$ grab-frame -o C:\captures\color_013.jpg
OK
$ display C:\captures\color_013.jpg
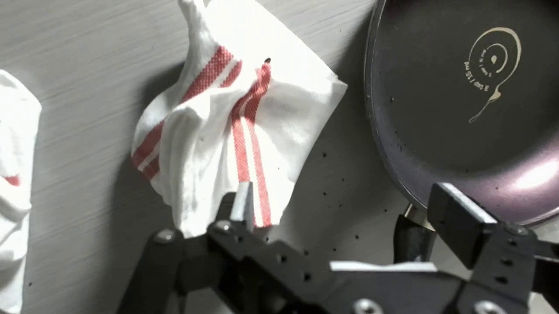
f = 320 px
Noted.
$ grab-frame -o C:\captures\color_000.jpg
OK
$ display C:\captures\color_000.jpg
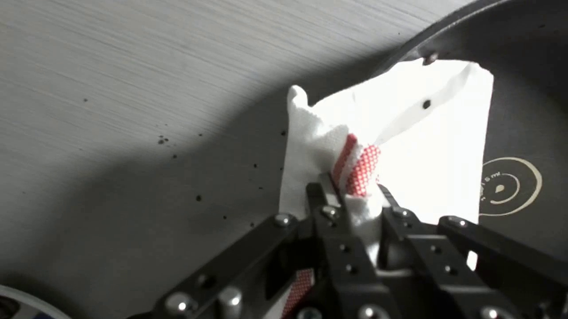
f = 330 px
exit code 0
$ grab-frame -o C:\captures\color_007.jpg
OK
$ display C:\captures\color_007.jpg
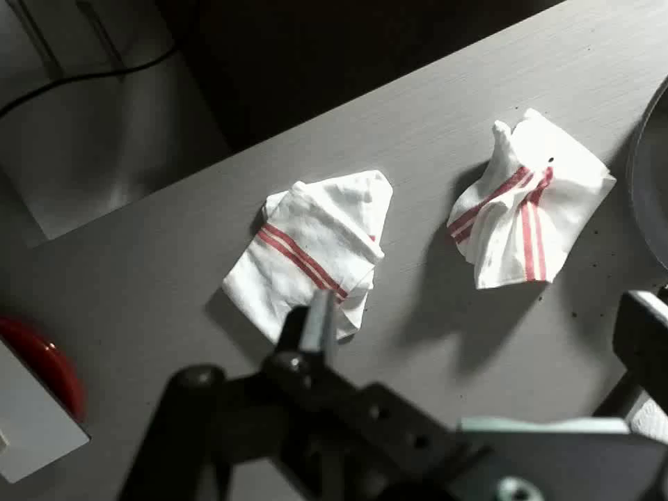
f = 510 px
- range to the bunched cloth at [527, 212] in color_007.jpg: 53.8 cm
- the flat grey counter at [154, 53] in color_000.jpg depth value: 25.3 cm
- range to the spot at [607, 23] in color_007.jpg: 50.4 cm
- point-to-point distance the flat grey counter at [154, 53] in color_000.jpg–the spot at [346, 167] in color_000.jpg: 18.8 cm
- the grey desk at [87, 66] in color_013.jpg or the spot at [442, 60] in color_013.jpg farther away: the spot at [442, 60] in color_013.jpg
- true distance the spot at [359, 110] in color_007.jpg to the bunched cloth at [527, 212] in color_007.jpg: 22.4 cm
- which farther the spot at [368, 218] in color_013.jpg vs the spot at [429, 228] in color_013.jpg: the spot at [368, 218] in color_013.jpg
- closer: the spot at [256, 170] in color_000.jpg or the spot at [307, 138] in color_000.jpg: the spot at [307, 138] in color_000.jpg
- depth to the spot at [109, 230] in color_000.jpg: 33.9 cm
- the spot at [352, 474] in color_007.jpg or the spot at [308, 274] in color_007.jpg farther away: the spot at [308, 274] in color_007.jpg
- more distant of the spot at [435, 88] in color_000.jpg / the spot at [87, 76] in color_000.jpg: the spot at [87, 76] in color_000.jpg
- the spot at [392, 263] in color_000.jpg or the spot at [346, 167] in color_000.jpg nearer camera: the spot at [392, 263] in color_000.jpg
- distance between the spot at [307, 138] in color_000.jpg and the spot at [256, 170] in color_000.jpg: 13.5 cm
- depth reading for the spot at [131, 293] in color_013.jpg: 8.2 cm
